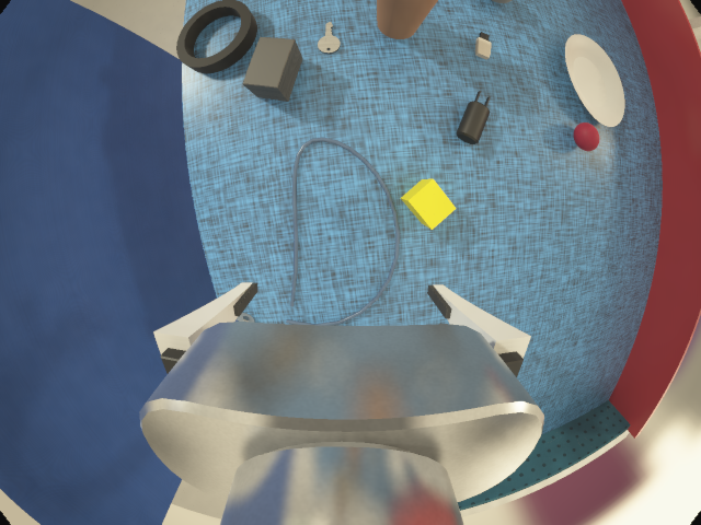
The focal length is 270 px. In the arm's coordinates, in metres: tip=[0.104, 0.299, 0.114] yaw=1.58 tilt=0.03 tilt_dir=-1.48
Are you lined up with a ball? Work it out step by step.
Ball: pixel (586, 137)
Where the gripper would land: (347, 233)
Offset right in the image ≈ 0.300 m
Offset up in the image ≈ 0.147 m
Image right, in the arm's axes = (cos(yaw), sin(yaw)) = (cos(1.58), sin(1.58)) = (-0.009, 1.000)
Image up, in the arm's axes = (-sin(yaw), cos(yaw)) = (-1.000, -0.009)
Move = offset right * image right + offset up * image up = 0.300 * (-0.009, 1.000) + 0.147 * (-1.000, -0.009) = (-0.150, 0.299) m
New position = tip + move = (0.104, 0.299) + (-0.150, 0.299) = (-0.046, 0.598) m
Distance to move = sqrt((-0.150)^2 + 0.299^2) = 0.335 m
Lined up (within 0.02 m)? 0.335 >= 0.02, so no
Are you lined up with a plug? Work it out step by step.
Plug: pixel (483, 46)
Where the gripper would land: (347, 233)
Offset right in the image ≈ 0.156 m
Offset up in the image ≈ 0.238 m
Image right, in the arm's axes = (cos(yaw), sin(yaw)) = (cos(1.58), sin(1.58)) = (-0.009, 1.000)
Image up, in the arm's axes = (-sin(yaw), cos(yaw)) = (-1.000, -0.009)
Move = offset right * image right + offset up * image up = 0.156 * (-0.009, 1.000) + 0.238 * (-1.000, -0.009) = (-0.239, 0.154) m
New position = tip + move = (0.104, 0.299) + (-0.239, 0.154) = (-0.135, 0.453) m
Distance to move = sqrt((-0.239)^2 + 0.154^2) = 0.284 m
Lined up (within 0.02 m)? 0.284 >= 0.02, so no
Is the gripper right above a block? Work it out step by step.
Block: pixel (428, 202)
Where the gripper would land: (347, 233)
Offset right in the image ≈ 0.077 m
Offset up in the image ≈ 0.038 m
Image right, in the arm's axes = (cos(yaw), sin(yaw)) = (cos(1.58), sin(1.58)) = (-0.009, 1.000)
Image up, in the arm's axes = (-sin(yaw), cos(yaw)) = (-1.000, -0.009)
Move = offset right * image right + offset up * image up = 0.077 * (-0.009, 1.000) + 0.038 * (-1.000, -0.009) = (-0.039, 0.077) m
New position = tip + move = (0.104, 0.299) + (-0.039, 0.077) = (0.065, 0.376) m
Distance to move = sqrt((-0.039)^2 + 0.077^2) = 0.086 m
Lined up (within 0.02 m)? 0.086 >= 0.02, so no
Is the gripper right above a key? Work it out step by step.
Key: pixel (329, 42)
Where the gripper would land: (347, 233)
Offset right in the image ≈ -0.023 m
Offset up in the image ≈ 0.220 m
Image right, in the arm's axes = (cos(yaw), sin(yaw)) = (cos(1.58), sin(1.58)) = (-0.009, 1.000)
Image up, in the arm's axes = (-sin(yaw), cos(yaw)) = (-1.000, -0.009)
Move = offset right * image right + offset up * image up = -0.023 * (-0.009, 1.000) + 0.220 * (-1.000, -0.009) = (-0.220, -0.025) m
New position = tip + move = (0.104, 0.299) + (-0.220, -0.025) = (-0.116, 0.274) m
Distance to move = sqrt((-0.220)^2 + (-0.025)^2) = 0.221 m
Lined up (within 0.02 m)? 0.221 >= 0.02, so no
